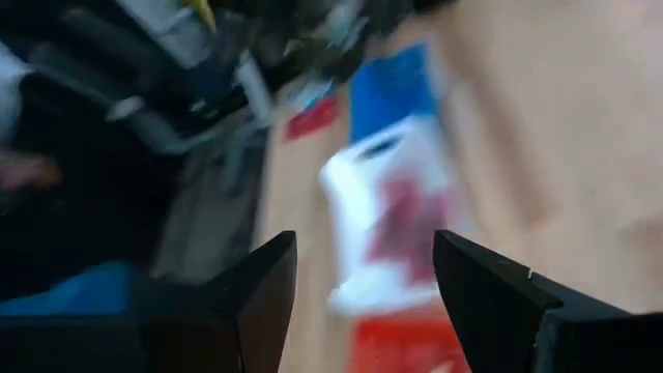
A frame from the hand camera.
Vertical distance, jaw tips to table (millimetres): 273
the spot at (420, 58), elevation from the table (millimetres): 52
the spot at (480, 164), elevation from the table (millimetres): 0
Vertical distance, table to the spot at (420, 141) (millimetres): 54
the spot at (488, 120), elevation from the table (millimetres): 0
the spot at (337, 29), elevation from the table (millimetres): 88
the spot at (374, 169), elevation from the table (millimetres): 32
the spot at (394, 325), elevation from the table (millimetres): 36
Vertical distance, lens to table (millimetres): 366
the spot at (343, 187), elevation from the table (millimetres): 44
